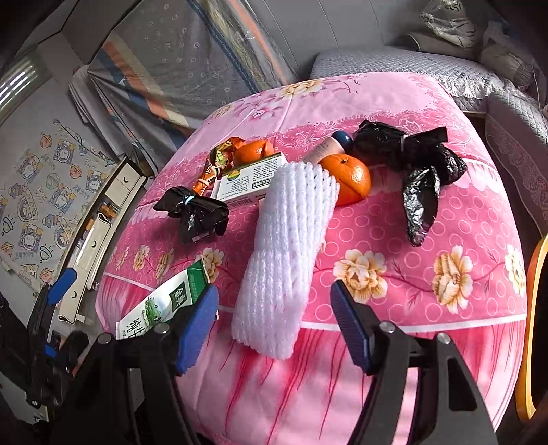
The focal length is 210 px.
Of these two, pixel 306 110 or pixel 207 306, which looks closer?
pixel 207 306

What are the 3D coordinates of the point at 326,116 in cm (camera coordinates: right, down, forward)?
(9.3, -20.7, 32.5)

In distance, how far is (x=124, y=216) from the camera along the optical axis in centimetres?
191.2

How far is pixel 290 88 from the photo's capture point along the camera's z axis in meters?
0.466

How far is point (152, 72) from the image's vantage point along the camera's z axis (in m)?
1.076

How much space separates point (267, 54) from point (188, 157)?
3.673 feet

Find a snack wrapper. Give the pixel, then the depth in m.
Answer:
(219,161), 0.329 m

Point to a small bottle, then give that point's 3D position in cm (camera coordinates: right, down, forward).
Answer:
[331,145], at (7.0, -10.8, 23.8)

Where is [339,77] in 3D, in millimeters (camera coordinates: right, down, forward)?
(167, -400, 412)

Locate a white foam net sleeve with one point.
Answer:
(288, 253)

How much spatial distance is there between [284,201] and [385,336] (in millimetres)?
120

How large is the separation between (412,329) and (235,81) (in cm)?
157.4

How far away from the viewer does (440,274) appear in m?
0.126

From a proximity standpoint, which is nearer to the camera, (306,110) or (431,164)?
(431,164)

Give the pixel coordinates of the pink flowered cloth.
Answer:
(457, 234)

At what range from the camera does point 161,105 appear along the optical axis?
4.420 feet

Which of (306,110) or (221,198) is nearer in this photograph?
(221,198)

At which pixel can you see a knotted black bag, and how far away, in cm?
(195, 212), 24.1 cm

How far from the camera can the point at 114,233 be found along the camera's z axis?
5.880 ft

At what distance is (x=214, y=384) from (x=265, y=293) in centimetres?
10.6

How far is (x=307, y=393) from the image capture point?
0.403ft

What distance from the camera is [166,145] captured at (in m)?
1.722
